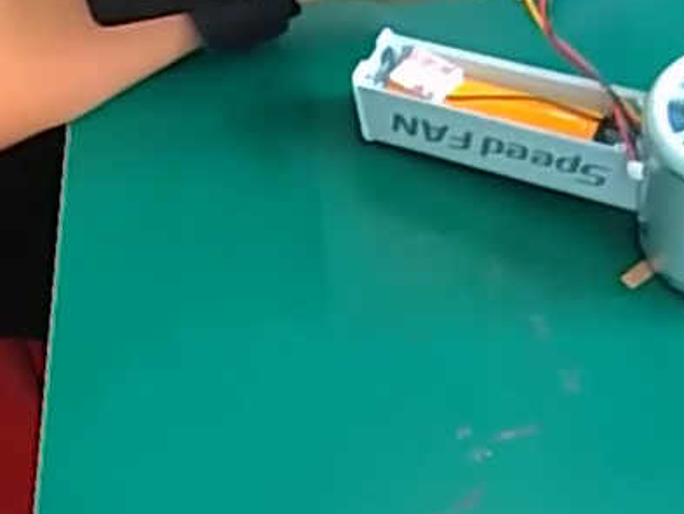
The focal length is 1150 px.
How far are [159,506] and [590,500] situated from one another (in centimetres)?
12.2

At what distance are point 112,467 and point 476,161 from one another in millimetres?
149

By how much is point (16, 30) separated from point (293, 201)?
103mm

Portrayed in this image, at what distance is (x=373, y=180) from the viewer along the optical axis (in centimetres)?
38.9

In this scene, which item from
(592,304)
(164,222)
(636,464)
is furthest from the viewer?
(164,222)

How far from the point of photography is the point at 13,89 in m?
0.377

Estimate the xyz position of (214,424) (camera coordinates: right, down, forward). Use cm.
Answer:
(-3.8, 5.0, 34.2)

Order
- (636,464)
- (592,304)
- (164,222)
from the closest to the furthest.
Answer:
(636,464) → (592,304) → (164,222)

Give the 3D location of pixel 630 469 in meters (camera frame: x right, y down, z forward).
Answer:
(0.081, 0.059, 0.316)

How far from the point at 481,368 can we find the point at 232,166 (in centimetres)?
11.8

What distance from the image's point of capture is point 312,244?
0.377 meters

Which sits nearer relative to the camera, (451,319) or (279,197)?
(451,319)

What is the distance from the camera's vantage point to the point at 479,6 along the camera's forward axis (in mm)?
407

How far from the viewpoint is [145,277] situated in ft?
1.231

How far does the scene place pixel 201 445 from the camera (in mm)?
339

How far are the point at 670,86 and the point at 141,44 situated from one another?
0.175 meters

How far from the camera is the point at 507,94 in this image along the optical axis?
363 millimetres

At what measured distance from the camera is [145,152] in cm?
40.4

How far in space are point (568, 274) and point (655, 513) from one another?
83 millimetres

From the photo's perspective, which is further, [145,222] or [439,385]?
[145,222]

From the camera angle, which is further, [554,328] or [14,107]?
[14,107]

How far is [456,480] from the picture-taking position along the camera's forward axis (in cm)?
32.0

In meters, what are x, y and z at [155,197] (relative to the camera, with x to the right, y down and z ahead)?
(-0.063, -0.020, 0.393)
